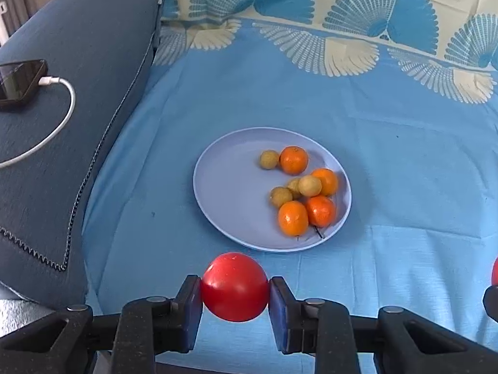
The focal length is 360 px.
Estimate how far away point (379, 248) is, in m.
0.404
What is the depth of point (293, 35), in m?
0.638
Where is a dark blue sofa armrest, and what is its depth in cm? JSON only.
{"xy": [20, 174], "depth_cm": 28.4}
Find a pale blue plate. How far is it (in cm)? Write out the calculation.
Position in the image: (228, 184)
Endpoints: (194, 169), (350, 210)
Size in pixels = √((350 − 194)² + (210 − 169)²) = 161 px
True size ≈ 19.4 cm
Distance = focal length × true size ÷ size in pixels = 360 × 19.4 ÷ 161 = 43.4 cm
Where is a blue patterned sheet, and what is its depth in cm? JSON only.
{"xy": [465, 174], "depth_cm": 48.4}
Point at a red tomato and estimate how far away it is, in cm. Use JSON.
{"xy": [234, 286], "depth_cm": 13.3}
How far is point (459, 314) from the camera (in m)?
0.347
